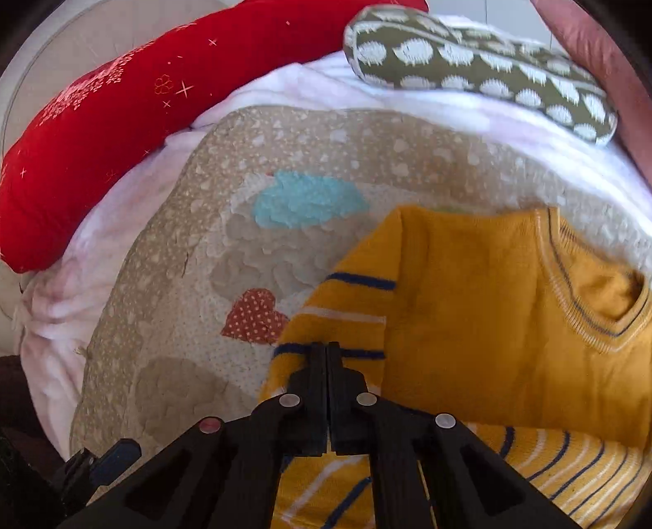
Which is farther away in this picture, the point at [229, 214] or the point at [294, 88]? point at [294, 88]
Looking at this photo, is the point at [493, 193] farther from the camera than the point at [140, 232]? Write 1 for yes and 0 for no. 0
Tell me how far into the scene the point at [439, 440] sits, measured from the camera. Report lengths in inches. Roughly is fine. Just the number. 2
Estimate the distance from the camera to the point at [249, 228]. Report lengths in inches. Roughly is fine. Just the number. 8
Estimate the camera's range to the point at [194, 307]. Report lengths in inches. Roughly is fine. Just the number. 7
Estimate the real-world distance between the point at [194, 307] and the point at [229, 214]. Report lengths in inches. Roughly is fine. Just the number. 3
